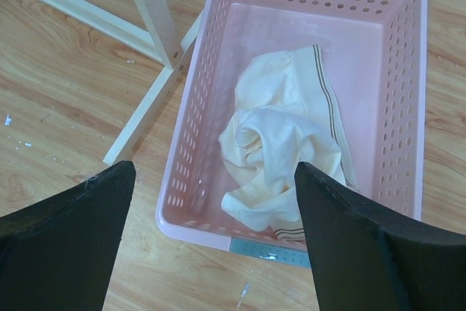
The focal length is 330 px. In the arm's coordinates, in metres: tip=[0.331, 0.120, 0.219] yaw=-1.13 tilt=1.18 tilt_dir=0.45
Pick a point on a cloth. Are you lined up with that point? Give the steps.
Cloth: pixel (285, 130)
Where the gripper would land if it went straight down: (225, 196)
Gap right in the picture: about 0.045 m
Gap up in the picture: about 0.043 m
Picture right, in the arm's axes = (cos(yaw), sin(yaw)) = (cos(-1.13), sin(-1.13)) = (0.427, -0.904)
Picture up, in the arm's axes = (-sin(yaw), cos(yaw)) = (0.904, 0.427)
Move = gap right * picture right + gap up * picture up = 0.045 * (0.427, -0.904) + 0.043 * (0.904, 0.427) = (0.058, -0.022) m
Target = tip + move = (0.331, 0.120) + (0.058, -0.022) = (0.389, 0.098) m
Distance to move = sqrt(0.058^2 + (-0.022)^2) = 0.062 m
Lined up (within 0.02 m)? 0.062 >= 0.02, so no
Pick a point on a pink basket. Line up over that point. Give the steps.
Pink basket: pixel (271, 13)
Where the gripper would land if it went straight down: (225, 196)
Gap right in the picture: about 0.053 m
Gap up in the picture: about 0.232 m
Picture right, in the arm's axes = (cos(yaw), sin(yaw)) = (cos(-1.13), sin(-1.13)) = (0.427, -0.904)
Picture up, in the arm's axes = (-sin(yaw), cos(yaw)) = (0.904, 0.427)
Move = gap right * picture right + gap up * picture up = 0.053 * (0.427, -0.904) + 0.232 * (0.904, 0.427) = (0.232, 0.051) m
Target = tip + move = (0.331, 0.120) + (0.232, 0.051) = (0.563, 0.171) m
Distance to move = sqrt(0.232^2 + 0.051^2) = 0.238 m
Already lined up (within 0.02 m)? 0.238 >= 0.02, so no
